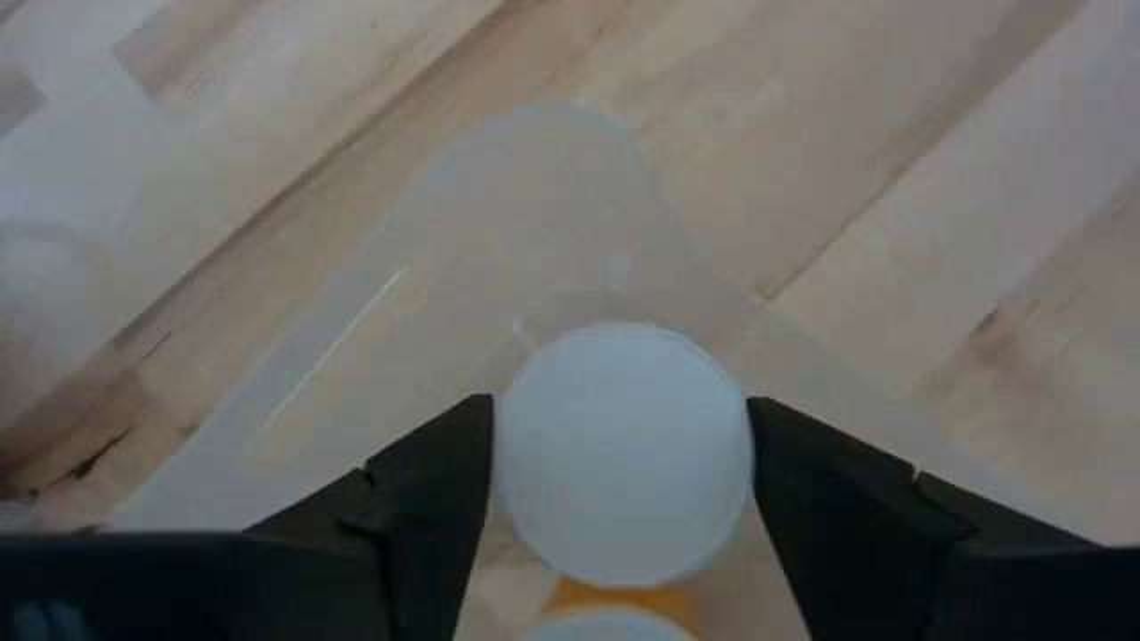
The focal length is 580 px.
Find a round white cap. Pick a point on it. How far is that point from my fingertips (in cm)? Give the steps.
Where the fingertips would meet: pixel (627, 427), depth ≈ 11.0 cm
Round white cap: pixel (620, 453), depth ≈ 9.3 cm
Ahead = object depth - fingertip depth = 9.3 - 11.0 = -1.7 cm
Right of the fingertips ≈ -0.3 cm
Down from the fingertips ≈ 0.1 cm
Distance = √(ahead² + right² + down²) = √((-1.7)² + (-0.3)² + 0.1²) = 1.7 cm
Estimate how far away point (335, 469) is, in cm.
18.4
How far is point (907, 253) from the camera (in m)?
0.185
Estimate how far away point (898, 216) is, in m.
0.187
